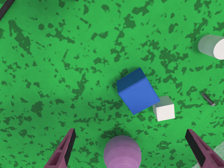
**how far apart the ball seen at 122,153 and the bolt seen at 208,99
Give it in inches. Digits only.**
5.6

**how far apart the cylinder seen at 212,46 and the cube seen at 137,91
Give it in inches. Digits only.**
3.7

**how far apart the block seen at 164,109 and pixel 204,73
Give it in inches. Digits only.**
2.9

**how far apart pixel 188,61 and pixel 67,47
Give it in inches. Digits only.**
6.1

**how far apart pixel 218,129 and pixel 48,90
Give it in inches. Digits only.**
10.8

